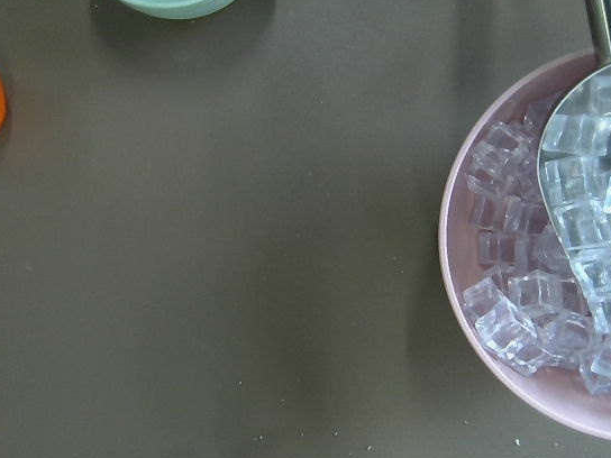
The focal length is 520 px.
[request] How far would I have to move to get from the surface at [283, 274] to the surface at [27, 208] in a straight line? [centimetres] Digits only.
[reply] 19.1
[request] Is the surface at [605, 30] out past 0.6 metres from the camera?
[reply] No.
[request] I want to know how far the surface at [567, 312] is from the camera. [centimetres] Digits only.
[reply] 29.0
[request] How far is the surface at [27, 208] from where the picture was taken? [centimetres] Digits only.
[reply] 37.7
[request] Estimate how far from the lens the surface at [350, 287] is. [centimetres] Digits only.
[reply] 35.7
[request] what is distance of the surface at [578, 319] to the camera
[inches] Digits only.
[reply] 11.3
